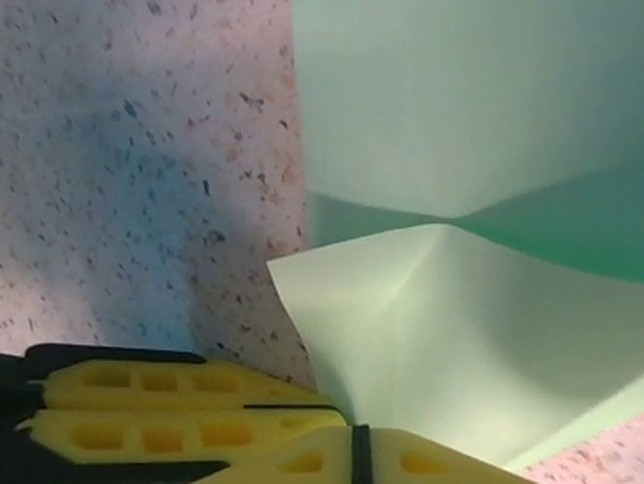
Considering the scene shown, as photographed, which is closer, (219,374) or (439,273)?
(439,273)

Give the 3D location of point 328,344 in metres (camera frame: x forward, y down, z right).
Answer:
(0.150, 0.022, 0.001)

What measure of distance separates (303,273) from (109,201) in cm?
6.7

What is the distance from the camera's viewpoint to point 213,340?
0.576 feet

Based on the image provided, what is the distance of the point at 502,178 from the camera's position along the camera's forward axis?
0.116m

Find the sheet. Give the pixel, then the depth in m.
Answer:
[579,43], 0.102 m

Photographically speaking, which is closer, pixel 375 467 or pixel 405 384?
pixel 375 467

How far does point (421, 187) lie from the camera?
0.126 meters

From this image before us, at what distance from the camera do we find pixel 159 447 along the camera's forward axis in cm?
13.2

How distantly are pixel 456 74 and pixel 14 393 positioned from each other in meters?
0.103

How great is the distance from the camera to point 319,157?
0.454ft

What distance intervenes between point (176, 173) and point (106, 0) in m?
0.044

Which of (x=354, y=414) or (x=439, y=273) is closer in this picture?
(x=439, y=273)

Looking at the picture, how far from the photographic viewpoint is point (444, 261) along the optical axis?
12.8 centimetres

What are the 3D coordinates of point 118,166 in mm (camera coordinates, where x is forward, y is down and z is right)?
(178, -20, -52)

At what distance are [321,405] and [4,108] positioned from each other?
0.130m

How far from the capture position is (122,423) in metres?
0.132

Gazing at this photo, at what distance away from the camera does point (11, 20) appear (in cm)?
18.9
